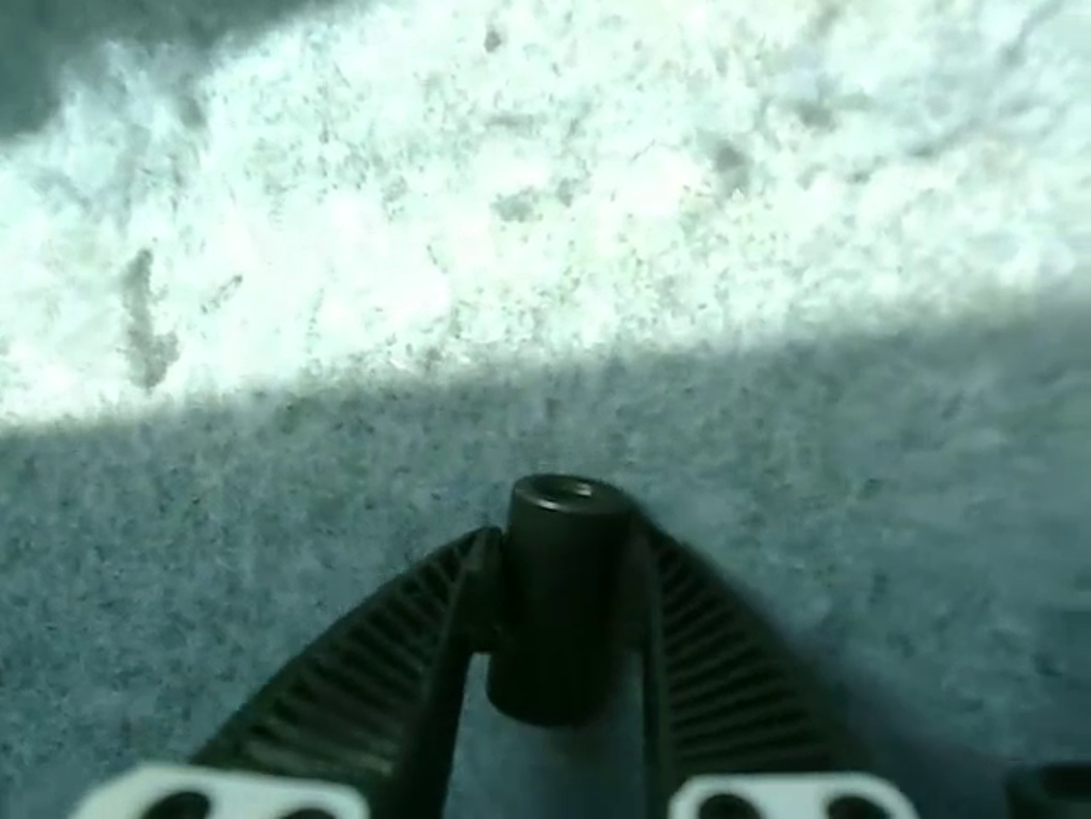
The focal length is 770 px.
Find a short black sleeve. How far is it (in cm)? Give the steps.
Location: (561, 620)
Endpoints: (532, 724), (581, 478)
Span in the image = √((581 − 532)² + (724 − 478)²) = 251 px
Physical span ≈ 3.9 cm
Distance from the camera = focal length × physical span ÷ span in the image = 770 × 3.9 ÷ 251 = 12.0 cm
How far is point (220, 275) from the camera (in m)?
0.149
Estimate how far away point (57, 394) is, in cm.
17.1
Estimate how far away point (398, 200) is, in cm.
13.2
